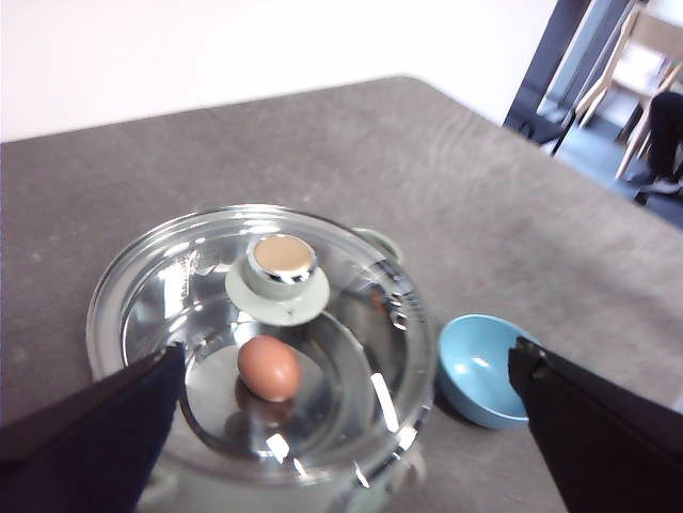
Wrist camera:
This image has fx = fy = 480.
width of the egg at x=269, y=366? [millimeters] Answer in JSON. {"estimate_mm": 59}
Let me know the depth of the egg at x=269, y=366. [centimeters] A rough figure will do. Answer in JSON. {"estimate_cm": 39}
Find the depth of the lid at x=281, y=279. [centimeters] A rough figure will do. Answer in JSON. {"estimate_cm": 32}
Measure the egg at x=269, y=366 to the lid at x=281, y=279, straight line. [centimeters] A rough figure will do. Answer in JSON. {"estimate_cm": 10}
